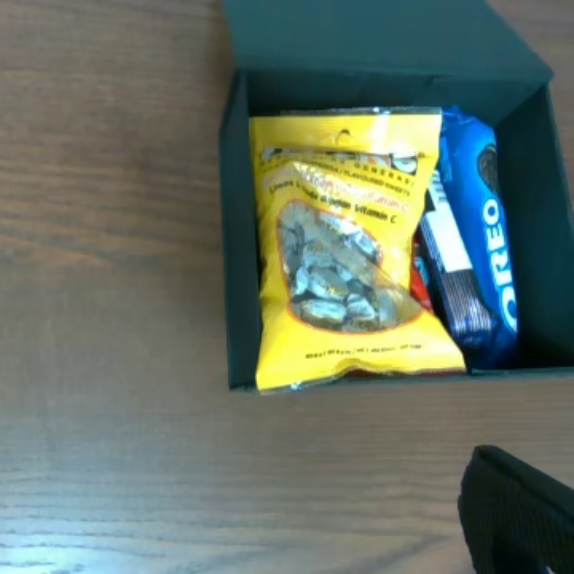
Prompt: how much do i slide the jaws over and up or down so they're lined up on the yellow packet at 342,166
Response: 6.7 centimeters right, 0.7 centimeters up.

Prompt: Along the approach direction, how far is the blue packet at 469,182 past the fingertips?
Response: Around 26.0 centimeters.

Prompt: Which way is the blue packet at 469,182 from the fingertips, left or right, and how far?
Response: 16.2 centimeters right.

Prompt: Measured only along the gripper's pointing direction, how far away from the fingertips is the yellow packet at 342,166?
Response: Around 21.5 centimeters.

